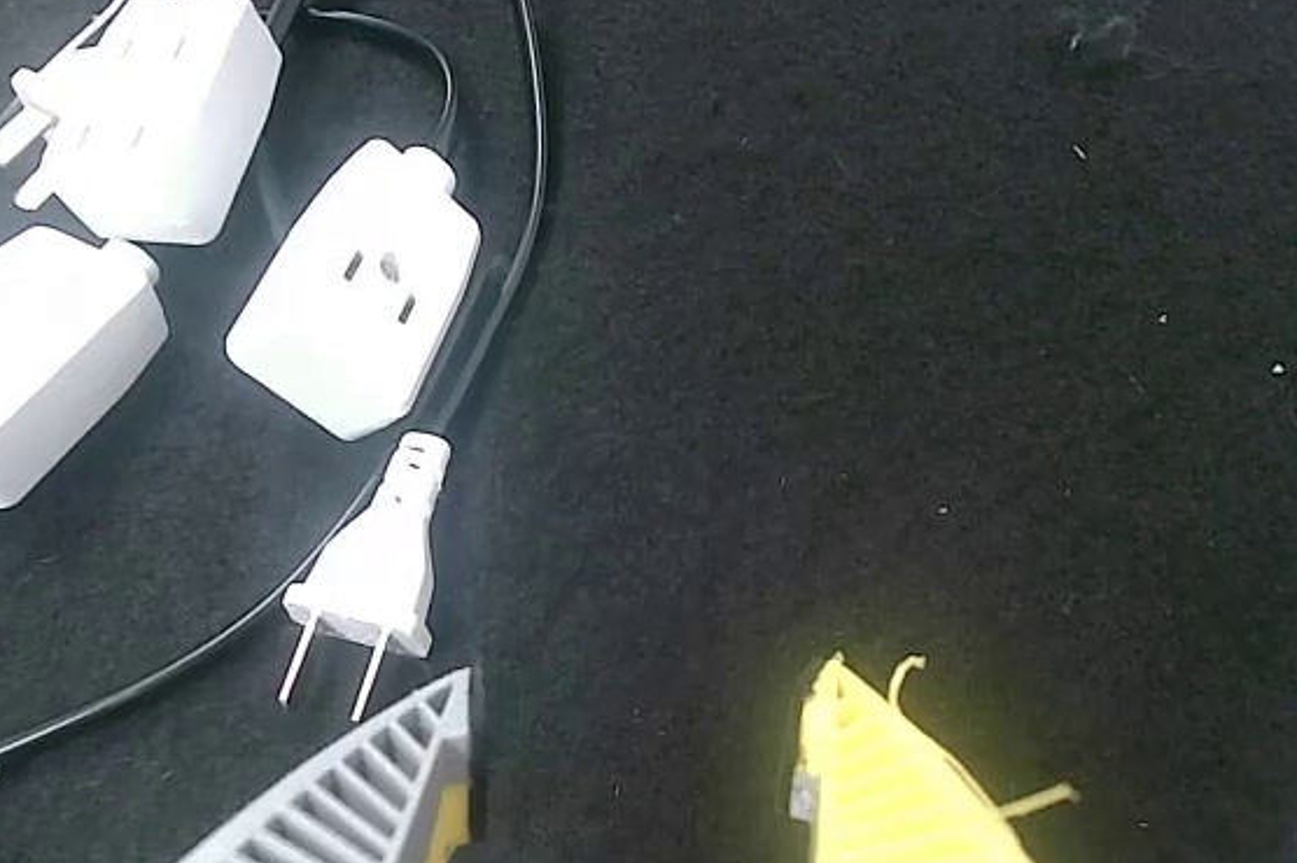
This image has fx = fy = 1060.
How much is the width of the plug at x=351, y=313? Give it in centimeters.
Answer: roughly 3.2 centimeters
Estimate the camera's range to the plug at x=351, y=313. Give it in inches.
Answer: roughly 7.2 inches
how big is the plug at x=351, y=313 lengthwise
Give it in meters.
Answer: roughly 0.057 meters
